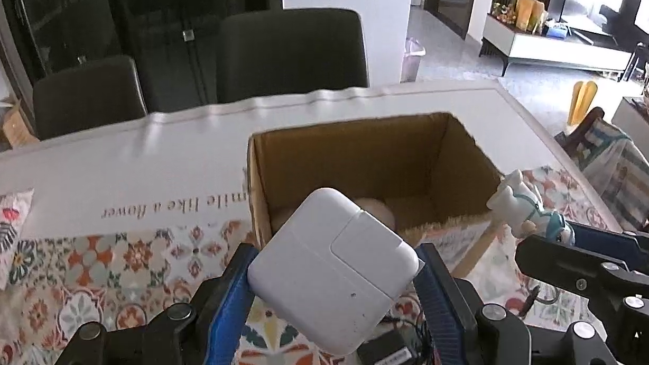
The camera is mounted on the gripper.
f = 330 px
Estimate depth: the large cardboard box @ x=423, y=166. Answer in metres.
0.422 metres

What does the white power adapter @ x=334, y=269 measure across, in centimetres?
4.2 centimetres

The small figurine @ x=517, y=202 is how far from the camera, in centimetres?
13.1 centimetres

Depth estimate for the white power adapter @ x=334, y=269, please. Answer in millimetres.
96 millimetres

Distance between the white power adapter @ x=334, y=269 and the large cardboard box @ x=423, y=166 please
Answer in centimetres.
34.7 centimetres

